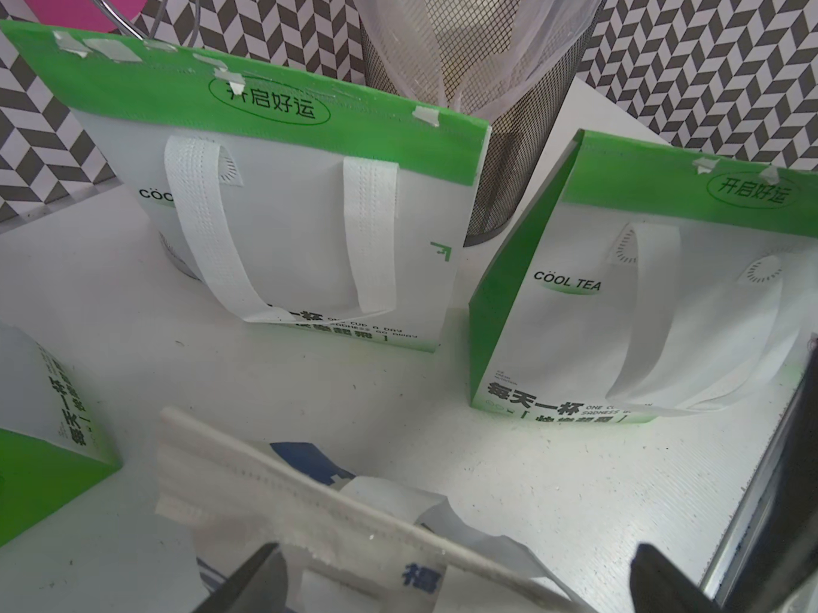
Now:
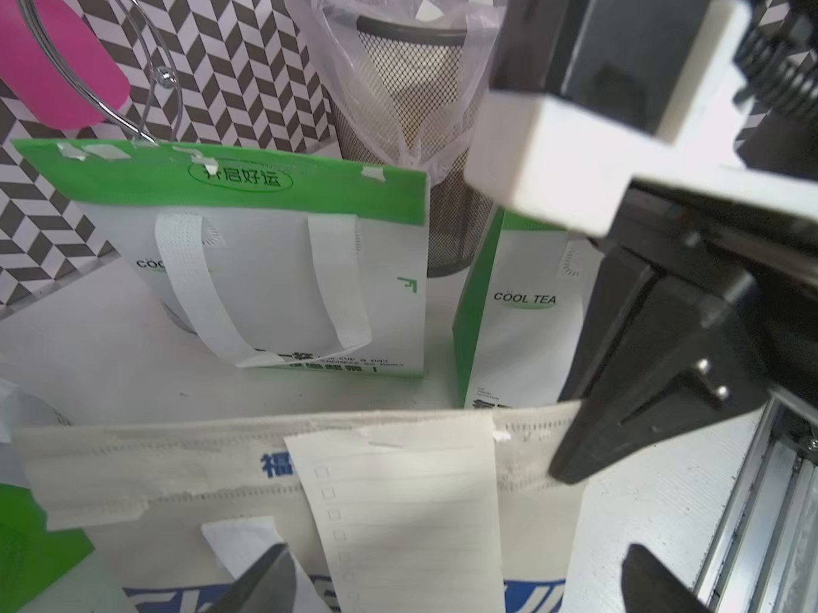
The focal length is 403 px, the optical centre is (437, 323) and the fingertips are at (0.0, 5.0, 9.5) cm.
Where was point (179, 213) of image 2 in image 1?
[194, 138]
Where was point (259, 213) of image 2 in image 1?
[286, 149]
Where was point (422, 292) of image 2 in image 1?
[455, 261]
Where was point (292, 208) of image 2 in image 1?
[325, 147]
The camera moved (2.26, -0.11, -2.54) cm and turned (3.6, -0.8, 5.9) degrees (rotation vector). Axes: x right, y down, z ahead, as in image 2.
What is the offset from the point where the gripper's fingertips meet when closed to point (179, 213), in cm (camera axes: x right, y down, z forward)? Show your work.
In image 1: (194, 138)
Lens distortion: small, but non-square pixels can throw off triangulation
Depth ≈ 22.5 cm
Right of the camera ≈ -14.5 cm
Down from the camera ≈ -5.8 cm
Offset = (right, down, depth) − fingertips = (-14.5, -5.8, 22.5) − (0.0, 5.0, 9.5) = (-14.5, -10.8, 13.0) cm
Between the fingers? no
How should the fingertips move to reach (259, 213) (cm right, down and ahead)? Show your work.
In image 1: (286, 149)
Lens distortion: small
Corrected for the turn = (286, 149) rotated by (-3.6, 0.8, -5.9) degrees = (281, 195)
Parallax in x = 281 − 259 = 22 px
Pixels from centre = 281 − 437 = -156 px
Depth = (focal length × move right − pixels from centre × move ahead) ÷ parallax = (403 × 2.26 − (-156) × (-2.54)) ÷ 22 = (910.78 − 396.24) ÷ 22 = 514.54 ÷ 22 = 23.4 cm
Right of the camera ≈ -10.4 cm
Down from the camera ≈ -6.0 cm
Offset = (right, down, depth) − fingertips = (-10.4, -6.0, 23.4) − (0.0, 5.0, 9.5) = (-10.4, -11.0, 13.9) cm
Between the fingers? no
